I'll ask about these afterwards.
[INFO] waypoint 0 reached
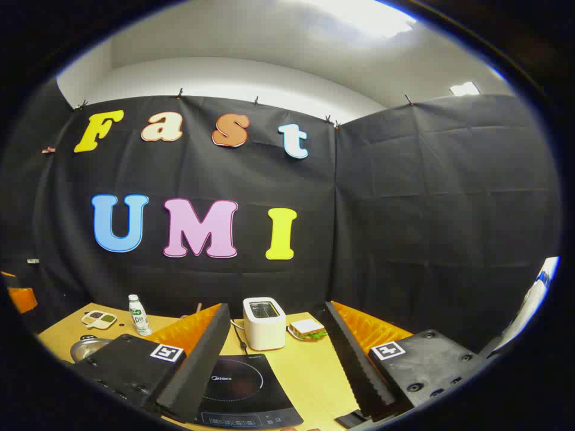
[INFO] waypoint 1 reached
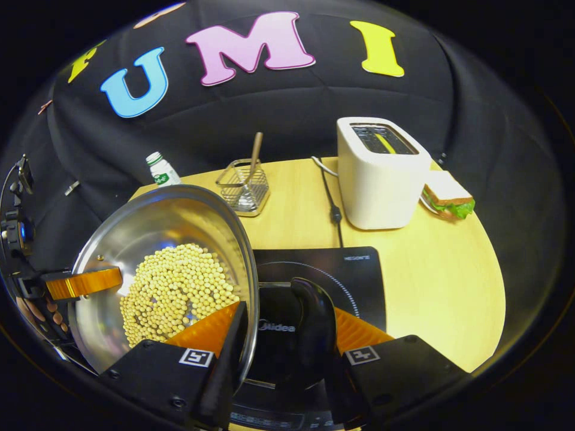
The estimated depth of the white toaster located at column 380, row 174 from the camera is 23 cm.
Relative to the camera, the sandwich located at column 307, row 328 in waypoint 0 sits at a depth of 60 cm.
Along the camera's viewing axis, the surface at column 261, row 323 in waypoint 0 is 50 cm out.
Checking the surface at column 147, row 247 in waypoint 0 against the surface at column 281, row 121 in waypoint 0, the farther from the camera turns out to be the surface at column 281, row 121 in waypoint 0.
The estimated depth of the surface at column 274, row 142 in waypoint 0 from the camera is 116 cm.
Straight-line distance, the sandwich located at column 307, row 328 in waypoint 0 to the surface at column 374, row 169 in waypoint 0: 103 cm.
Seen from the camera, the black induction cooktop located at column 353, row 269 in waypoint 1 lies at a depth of 23 cm.
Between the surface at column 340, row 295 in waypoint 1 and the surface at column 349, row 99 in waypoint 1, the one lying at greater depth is the surface at column 349, row 99 in waypoint 1.
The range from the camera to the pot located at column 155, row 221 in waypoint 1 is 21 cm.
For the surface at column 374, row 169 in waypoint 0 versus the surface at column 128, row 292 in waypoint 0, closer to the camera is the surface at column 128, row 292 in waypoint 0.
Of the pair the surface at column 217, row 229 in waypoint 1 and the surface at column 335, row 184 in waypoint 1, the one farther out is the surface at column 335, row 184 in waypoint 1.
